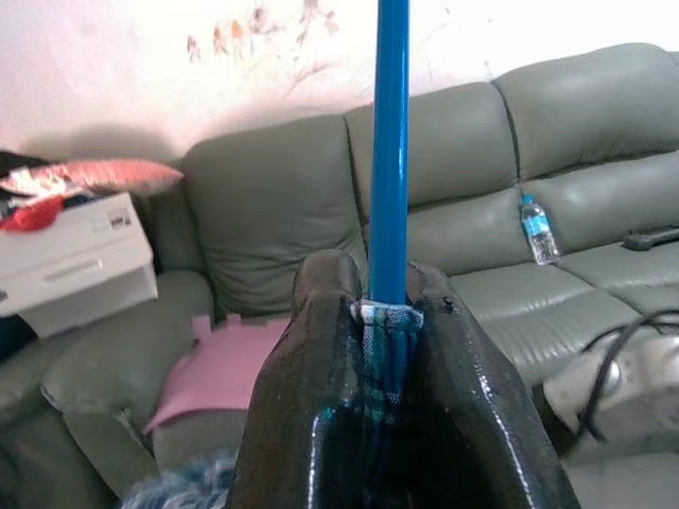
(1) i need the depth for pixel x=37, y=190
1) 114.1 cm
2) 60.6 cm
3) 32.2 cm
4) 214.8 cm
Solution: 1
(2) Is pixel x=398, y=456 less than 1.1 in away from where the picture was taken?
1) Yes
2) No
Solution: 2
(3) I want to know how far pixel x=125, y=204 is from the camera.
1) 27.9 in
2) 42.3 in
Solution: 2
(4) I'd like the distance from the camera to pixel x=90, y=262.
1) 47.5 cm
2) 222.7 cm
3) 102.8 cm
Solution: 3
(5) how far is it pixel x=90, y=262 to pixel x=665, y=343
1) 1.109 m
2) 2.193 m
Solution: 1
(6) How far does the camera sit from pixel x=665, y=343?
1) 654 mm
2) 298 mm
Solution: 2
